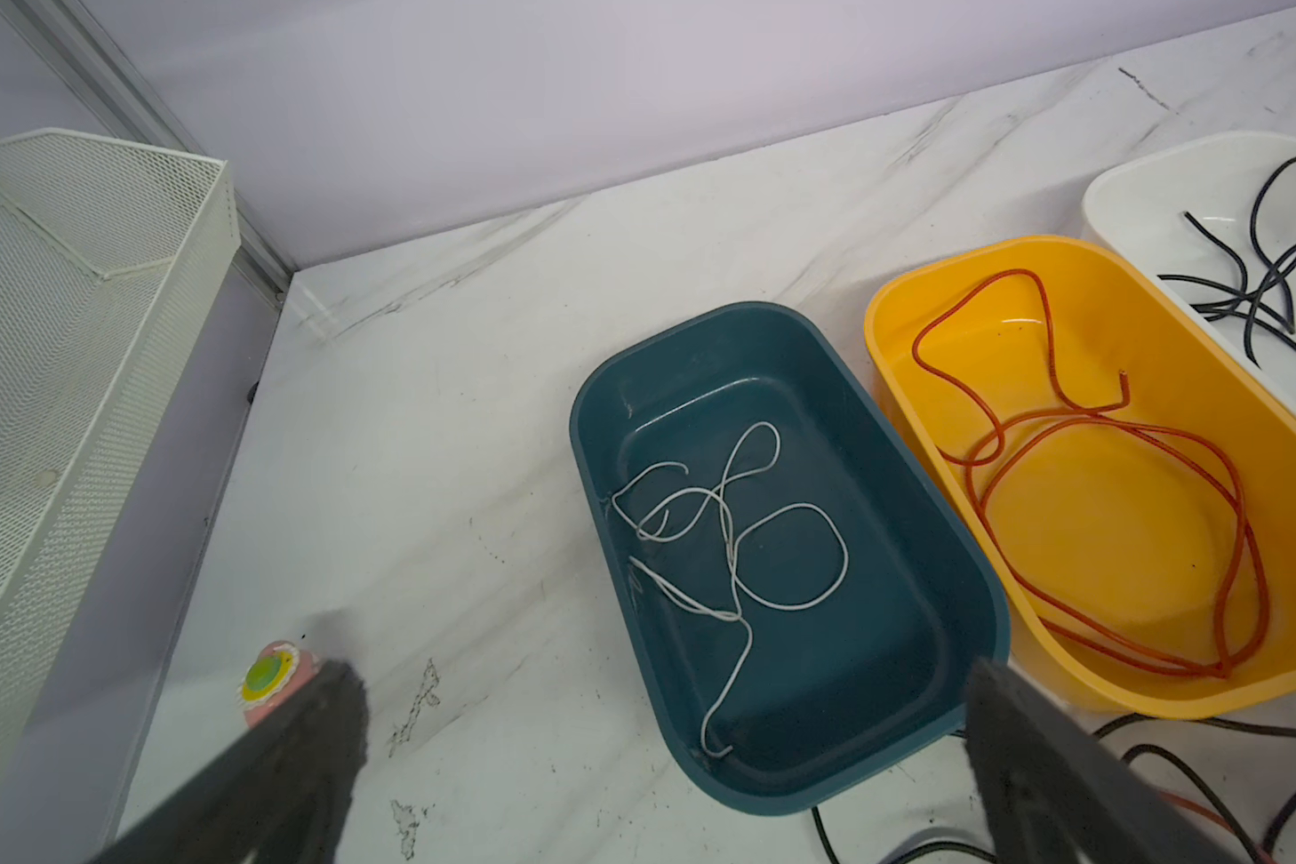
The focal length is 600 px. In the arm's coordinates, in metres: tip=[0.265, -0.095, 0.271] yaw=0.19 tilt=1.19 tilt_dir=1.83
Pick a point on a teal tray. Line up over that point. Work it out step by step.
Teal tray: at (849, 691)
Where the gripper would land: (757, 849)
Offset right in the picture ≈ 0.053 m
Offset up in the picture ≈ 0.059 m
Picture right, in the arm's axes = (cos(yaw), sin(yaw)) = (cos(0.19), sin(0.19)) = (0.982, 0.189)
Picture up, in the arm's axes = (-sin(yaw), cos(yaw)) = (-0.189, 0.982)
Move = offset right × picture right + offset up × picture up = 0.053 × (0.982, 0.189) + 0.059 × (-0.189, 0.982) = (0.041, 0.068) m
Goal = tip + move = (0.265, -0.095) + (0.041, 0.068) = (0.306, -0.027) m
Distance to move = √(0.041² + 0.068²) = 0.079 m
Already lined up (within 0.02 m)? 0.079 ≥ 0.02, so no
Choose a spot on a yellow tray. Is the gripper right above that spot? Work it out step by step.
Yellow tray: at (1116, 528)
Where the gripper would land: (757, 849)
Offset right in the picture ≈ 0.213 m
Offset up in the picture ≈ 0.126 m
Picture right, in the arm's axes = (cos(yaw), sin(yaw)) = (cos(0.19), sin(0.19)) = (0.982, 0.189)
Picture up, in the arm's axes = (-sin(yaw), cos(yaw)) = (-0.189, 0.982)
Move = offset right × picture right + offset up × picture up = 0.213 × (0.982, 0.189) + 0.126 × (-0.189, 0.982) = (0.185, 0.164) m
Goal = tip + move = (0.265, -0.095) + (0.185, 0.164) = (0.450, 0.069) m
Distance to move = √(0.185² + 0.164²) = 0.247 m
Lined up (within 0.02 m)? 0.247 ≥ 0.02, so no
